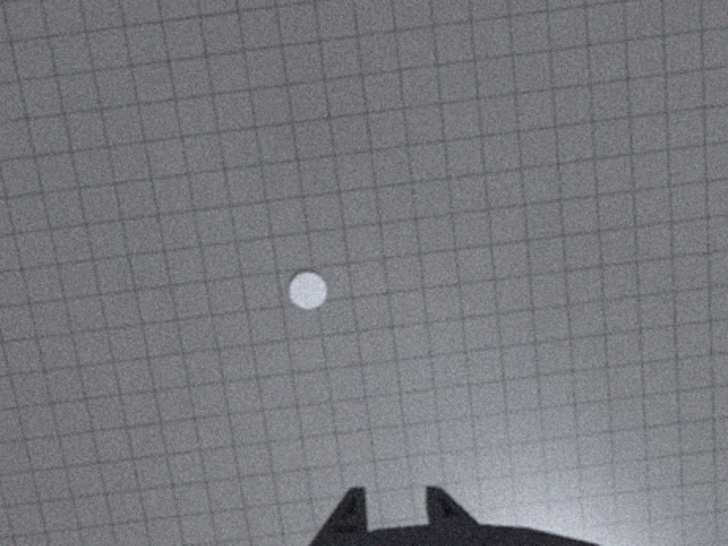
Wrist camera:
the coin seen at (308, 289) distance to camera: 42.7 cm
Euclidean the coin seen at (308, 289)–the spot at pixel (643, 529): 28.9 cm
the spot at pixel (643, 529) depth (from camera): 47.6 cm
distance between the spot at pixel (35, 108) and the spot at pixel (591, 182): 34.8 cm
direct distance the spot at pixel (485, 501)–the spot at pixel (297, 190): 24.9 cm
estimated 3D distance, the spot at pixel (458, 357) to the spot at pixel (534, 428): 7.3 cm
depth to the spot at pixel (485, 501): 46.7 cm
